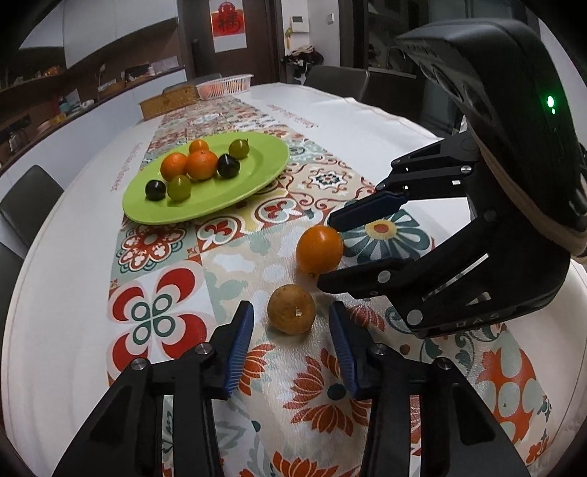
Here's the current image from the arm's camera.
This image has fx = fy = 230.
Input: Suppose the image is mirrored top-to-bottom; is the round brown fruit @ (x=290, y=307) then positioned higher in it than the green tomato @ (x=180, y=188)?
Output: Yes.
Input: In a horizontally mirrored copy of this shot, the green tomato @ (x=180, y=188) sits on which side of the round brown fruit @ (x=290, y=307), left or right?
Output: Right.
